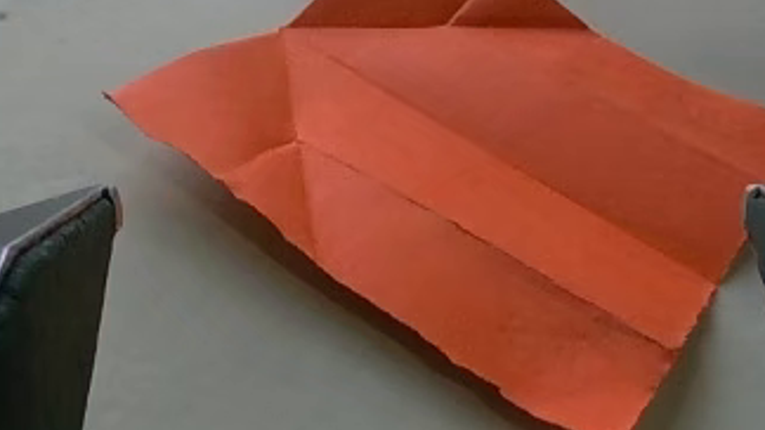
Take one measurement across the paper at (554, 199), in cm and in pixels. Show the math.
Real span ≈ 13.8 cm
Endpoints: (276, 33), (712, 294)
Span in pixels = √((712 - 276)² + (294 - 33)²) = 508 px
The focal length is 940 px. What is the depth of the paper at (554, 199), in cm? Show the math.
Depth = focal length · real span / span in pixels = 940 · 13.8 / 508 = 25.5 cm
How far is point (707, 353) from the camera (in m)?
0.216
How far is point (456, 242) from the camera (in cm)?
22.6
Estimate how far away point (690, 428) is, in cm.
20.2
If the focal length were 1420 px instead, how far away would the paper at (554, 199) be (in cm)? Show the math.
Depth = focal length · real span / span in pixels = 1420 · 13.8 / 508 = 38.6 cm
